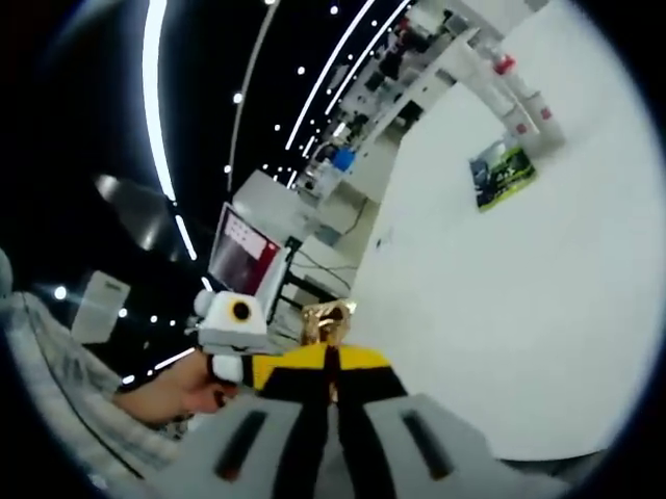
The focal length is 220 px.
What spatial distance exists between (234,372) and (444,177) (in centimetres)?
51.6

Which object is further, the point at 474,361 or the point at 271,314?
the point at 271,314

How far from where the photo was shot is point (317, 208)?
12.505 ft

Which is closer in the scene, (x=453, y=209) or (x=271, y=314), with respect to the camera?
(x=453, y=209)

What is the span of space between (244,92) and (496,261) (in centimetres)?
328.3

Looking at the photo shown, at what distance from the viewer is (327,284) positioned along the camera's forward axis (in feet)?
6.692

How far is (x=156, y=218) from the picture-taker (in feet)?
7.554

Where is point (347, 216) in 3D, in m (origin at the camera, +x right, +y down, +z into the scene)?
(0.240, -0.555, 3.852)

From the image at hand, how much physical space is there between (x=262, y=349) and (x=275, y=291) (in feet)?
0.877

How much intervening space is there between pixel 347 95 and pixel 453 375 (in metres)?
6.045

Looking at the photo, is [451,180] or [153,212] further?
[153,212]

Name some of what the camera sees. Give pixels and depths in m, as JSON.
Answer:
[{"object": "sachet", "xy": [327, 317], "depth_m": 0.121}]

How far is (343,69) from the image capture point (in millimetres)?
4260

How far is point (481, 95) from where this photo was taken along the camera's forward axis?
7.28 inches

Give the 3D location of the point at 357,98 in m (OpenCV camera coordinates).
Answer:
(0.609, -3.823, 4.597)

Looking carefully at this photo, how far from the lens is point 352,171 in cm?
283.5

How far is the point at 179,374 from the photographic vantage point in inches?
7.14

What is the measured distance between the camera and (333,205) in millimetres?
3792
